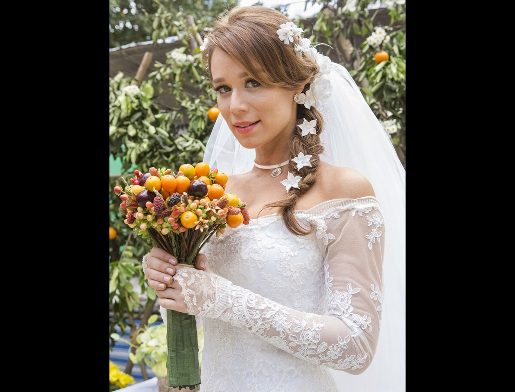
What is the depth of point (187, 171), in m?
1.359
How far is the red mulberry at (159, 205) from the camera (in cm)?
125.8
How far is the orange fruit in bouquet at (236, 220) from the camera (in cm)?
134.2
